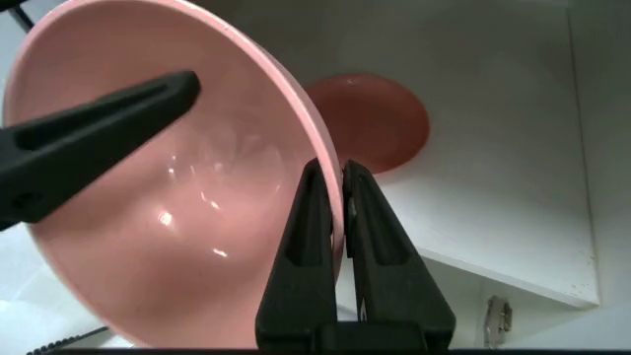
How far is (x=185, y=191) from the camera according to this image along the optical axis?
6.91 inches

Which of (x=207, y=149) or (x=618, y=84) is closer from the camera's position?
(x=207, y=149)

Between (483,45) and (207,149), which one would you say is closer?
(207,149)

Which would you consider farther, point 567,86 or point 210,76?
point 567,86

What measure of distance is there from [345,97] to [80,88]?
0.294m

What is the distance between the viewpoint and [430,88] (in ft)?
1.303

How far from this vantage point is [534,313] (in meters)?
0.338

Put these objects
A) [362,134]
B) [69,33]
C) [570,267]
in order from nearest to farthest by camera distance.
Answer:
[69,33]
[570,267]
[362,134]

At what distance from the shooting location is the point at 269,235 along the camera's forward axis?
0.159 meters

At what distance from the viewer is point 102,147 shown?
121 millimetres

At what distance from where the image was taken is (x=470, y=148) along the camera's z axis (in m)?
0.340

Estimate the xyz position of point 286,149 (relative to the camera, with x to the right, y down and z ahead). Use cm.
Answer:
(-1.3, -1.4, 14.7)

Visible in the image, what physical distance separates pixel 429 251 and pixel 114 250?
0.246m

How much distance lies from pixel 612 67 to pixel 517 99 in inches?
3.43

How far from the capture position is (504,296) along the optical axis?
411 mm

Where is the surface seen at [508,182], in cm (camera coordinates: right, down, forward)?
(19.6, 0.4, 31.5)

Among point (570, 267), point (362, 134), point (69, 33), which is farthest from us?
point (362, 134)

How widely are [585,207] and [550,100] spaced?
14.4cm

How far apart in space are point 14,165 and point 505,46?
525 millimetres

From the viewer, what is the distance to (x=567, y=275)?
0.866 ft

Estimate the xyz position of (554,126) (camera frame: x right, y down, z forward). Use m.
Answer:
(0.268, -0.058, 0.346)

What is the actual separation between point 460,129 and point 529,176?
8.4 cm

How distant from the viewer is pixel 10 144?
0.110 metres
